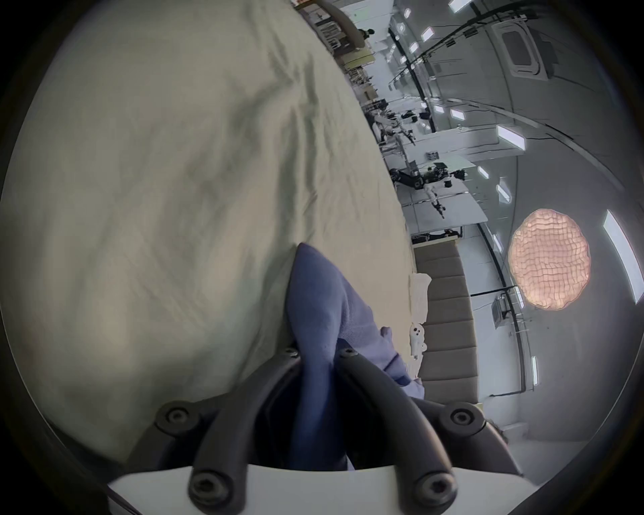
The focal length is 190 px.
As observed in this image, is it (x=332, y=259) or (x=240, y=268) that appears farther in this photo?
(x=332, y=259)

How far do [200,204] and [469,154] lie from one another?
23.619 feet

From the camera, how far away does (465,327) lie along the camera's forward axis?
0.832m

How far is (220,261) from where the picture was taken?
81mm

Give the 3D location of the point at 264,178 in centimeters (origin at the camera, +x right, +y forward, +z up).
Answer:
(-3.8, 11.5, 5.2)

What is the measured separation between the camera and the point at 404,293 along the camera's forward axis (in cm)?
60.3

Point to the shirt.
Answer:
(320,313)

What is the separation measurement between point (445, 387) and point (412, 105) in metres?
8.143

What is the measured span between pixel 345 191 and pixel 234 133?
18.0 cm

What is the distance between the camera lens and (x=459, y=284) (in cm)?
100.7

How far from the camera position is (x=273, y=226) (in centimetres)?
11.8

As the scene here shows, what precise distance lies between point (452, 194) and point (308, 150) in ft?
13.224

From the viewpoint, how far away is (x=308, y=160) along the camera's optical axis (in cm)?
16.9

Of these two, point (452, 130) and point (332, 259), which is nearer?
point (332, 259)

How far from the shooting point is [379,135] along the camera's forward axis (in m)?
3.364

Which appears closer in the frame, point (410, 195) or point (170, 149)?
point (170, 149)

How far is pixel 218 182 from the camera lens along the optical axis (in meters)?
0.083

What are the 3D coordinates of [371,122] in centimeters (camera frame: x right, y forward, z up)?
(100.5, 317.0, 278.3)
